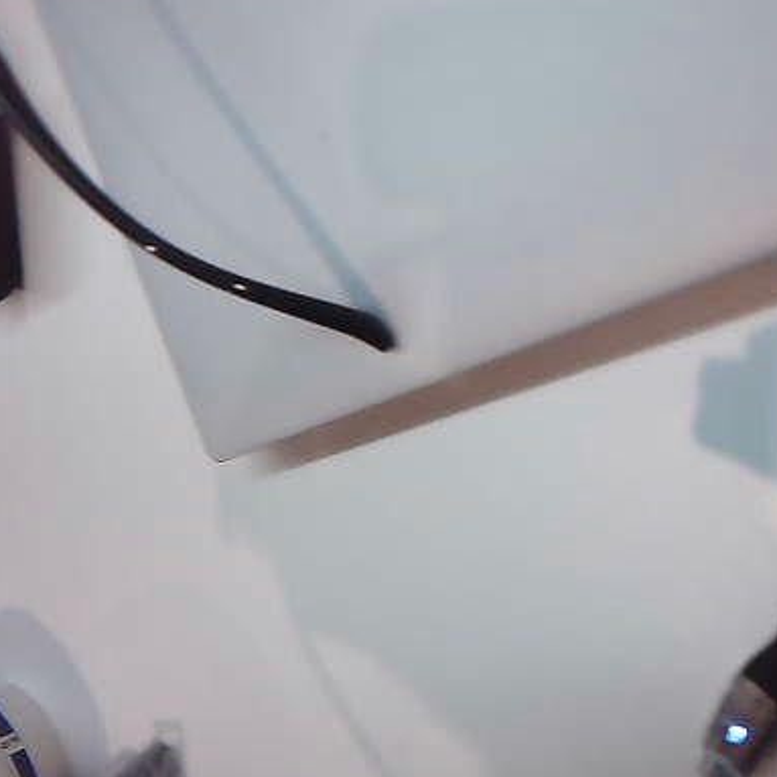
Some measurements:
- forward gap from the fingertips along the gripper's axis to the charger plug @ [747, 727]: 0.040 metres
- the charger plug @ [747, 727] L-R distance from jaws: right by 0.045 metres
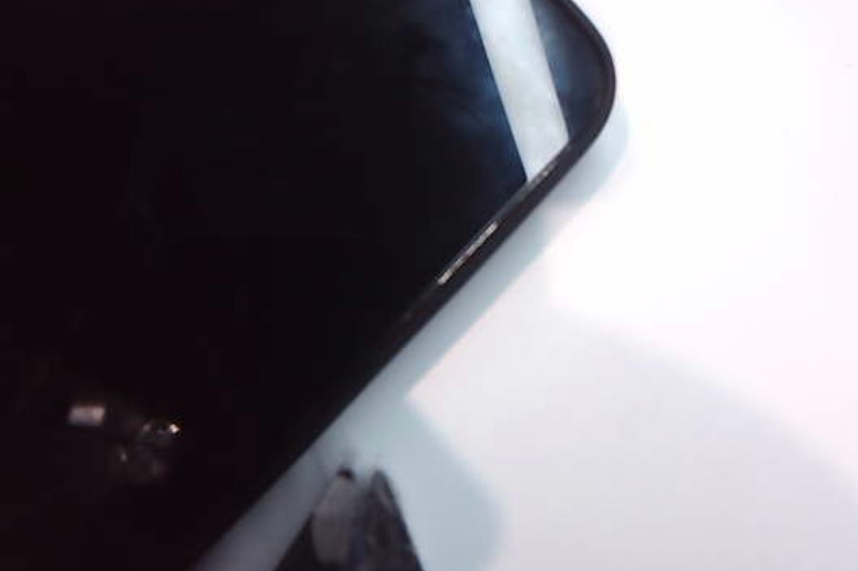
- forward gap from the fingertips along the gripper's axis to the phone @ [188, 158]: 0.043 metres
- the phone @ [188, 158] L-R distance from jaws: left by 0.031 metres
